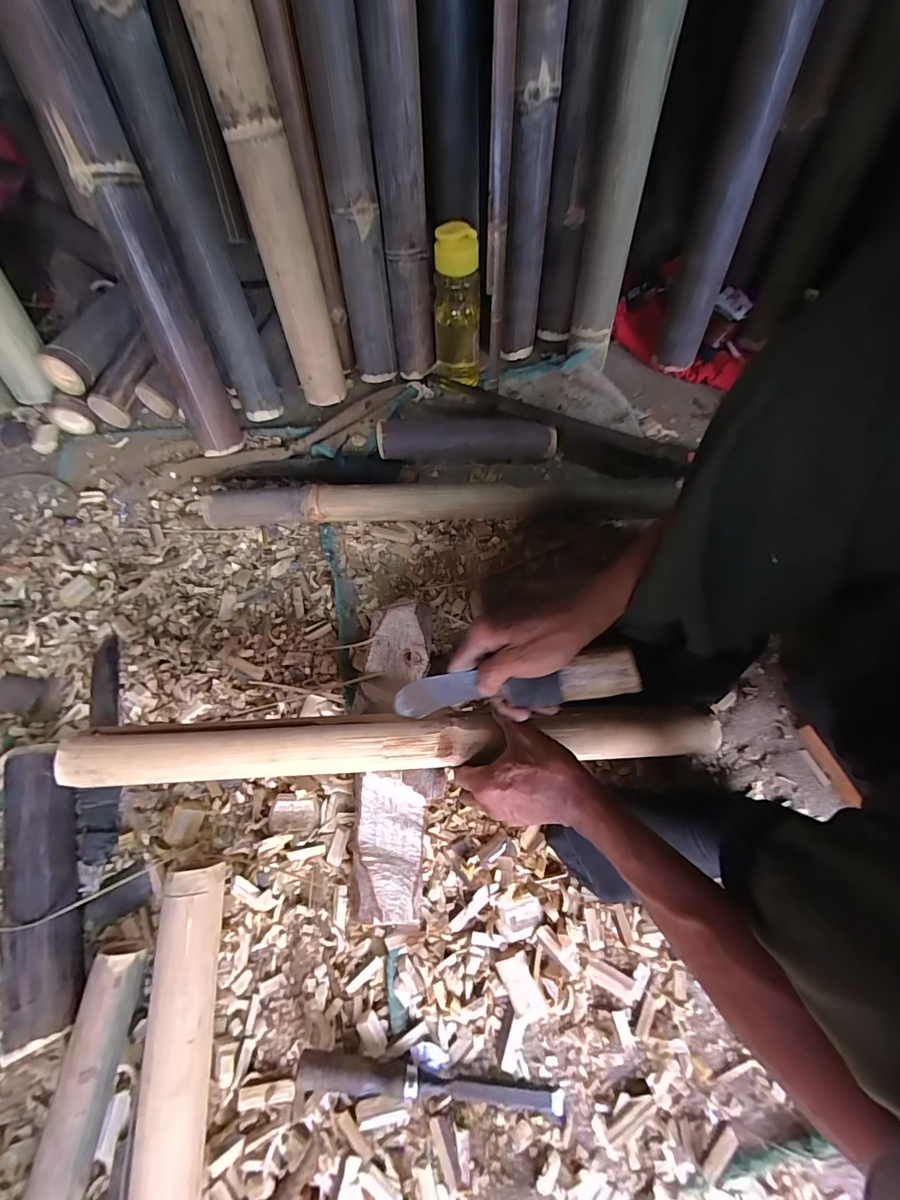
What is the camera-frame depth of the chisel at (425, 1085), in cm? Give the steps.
Opposite edges: (295, 1071), (563, 1097)
Real size across the line of sight ≈ 24.7 cm
Size in pixels = √((563 − 295)² + (1097 − 1071)²) = 269 px
Focal length ≈ 440 px
Depth = focal length × real size / size in pixels = 440 × 24.7 / 269 = 40.4 cm
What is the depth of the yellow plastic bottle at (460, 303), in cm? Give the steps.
Opposite edges: (457, 220), (457, 382)
Real size across the line of sight ≈ 24.3 cm
Size in pixels = 382 − 220 = 162 px
Depth = focal length × real size / size in pixels = 440 × 24.3 / 162 = 66.0 cm
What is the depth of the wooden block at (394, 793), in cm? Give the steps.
Opposite edges: (408, 601), (394, 928)
Real size across the line of sight ≈ 37.2 cm
Size in pixels = √((408 − 394)² + (928 − 601)²) = 327 px
Depth = focal length × real size / size in pixels = 440 × 37.2 / 327 = 50.1 cm
